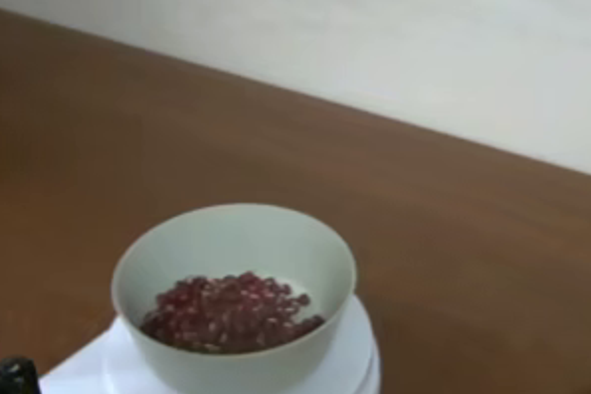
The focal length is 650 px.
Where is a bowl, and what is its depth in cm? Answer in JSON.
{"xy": [229, 239], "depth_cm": 37.9}
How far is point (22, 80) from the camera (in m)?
0.727
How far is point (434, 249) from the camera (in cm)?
49.8
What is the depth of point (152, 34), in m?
0.823
